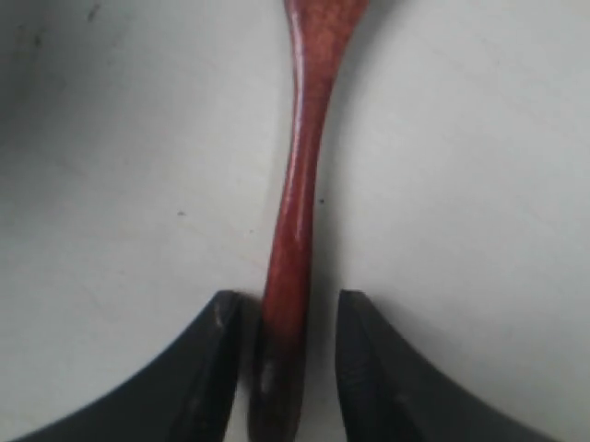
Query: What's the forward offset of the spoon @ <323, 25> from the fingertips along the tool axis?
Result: The spoon @ <323, 25> is 14 mm ahead.
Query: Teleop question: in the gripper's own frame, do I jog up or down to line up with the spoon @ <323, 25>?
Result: Move up.
